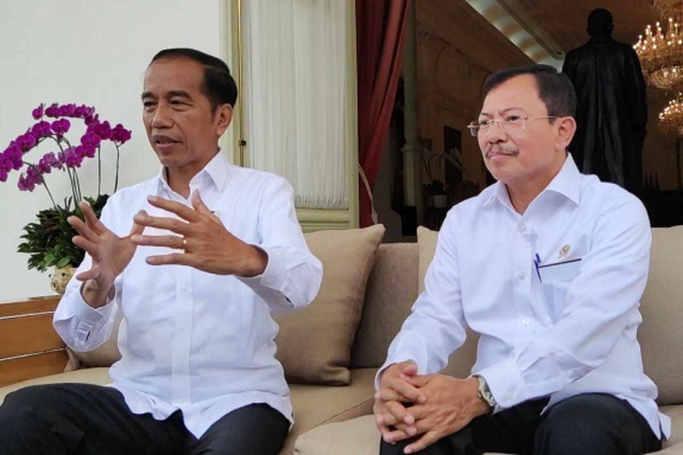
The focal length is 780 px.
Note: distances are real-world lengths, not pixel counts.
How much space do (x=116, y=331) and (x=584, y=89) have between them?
3.49 meters

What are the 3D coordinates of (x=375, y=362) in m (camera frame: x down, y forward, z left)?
(0.37, 2.17, -0.09)

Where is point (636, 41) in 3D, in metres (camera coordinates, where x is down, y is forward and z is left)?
(-2.02, 8.47, -3.19)

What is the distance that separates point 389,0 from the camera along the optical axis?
4.15 metres

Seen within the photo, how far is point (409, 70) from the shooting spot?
275 inches

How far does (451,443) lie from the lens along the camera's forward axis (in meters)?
1.33

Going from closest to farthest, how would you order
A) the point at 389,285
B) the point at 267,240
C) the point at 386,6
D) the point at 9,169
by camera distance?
1. the point at 267,240
2. the point at 389,285
3. the point at 9,169
4. the point at 386,6

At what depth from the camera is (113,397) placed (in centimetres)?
154

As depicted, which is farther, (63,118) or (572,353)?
(63,118)

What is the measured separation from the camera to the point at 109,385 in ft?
5.33

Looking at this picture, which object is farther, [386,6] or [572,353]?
[386,6]

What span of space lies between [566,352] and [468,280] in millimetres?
333

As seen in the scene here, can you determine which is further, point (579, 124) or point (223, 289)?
point (579, 124)

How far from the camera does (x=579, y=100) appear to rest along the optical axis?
486 cm

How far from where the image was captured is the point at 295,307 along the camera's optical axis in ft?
4.88

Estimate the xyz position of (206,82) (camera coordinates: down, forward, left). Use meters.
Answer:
(-0.31, 1.69, 0.29)

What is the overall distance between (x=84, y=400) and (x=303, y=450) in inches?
16.9

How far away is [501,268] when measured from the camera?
158 centimetres

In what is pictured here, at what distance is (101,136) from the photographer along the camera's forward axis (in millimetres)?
3014

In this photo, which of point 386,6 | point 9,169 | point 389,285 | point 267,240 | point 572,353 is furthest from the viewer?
point 386,6

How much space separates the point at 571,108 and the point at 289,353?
36.8 inches

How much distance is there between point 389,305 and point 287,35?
173 centimetres

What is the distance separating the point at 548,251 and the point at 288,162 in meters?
2.04
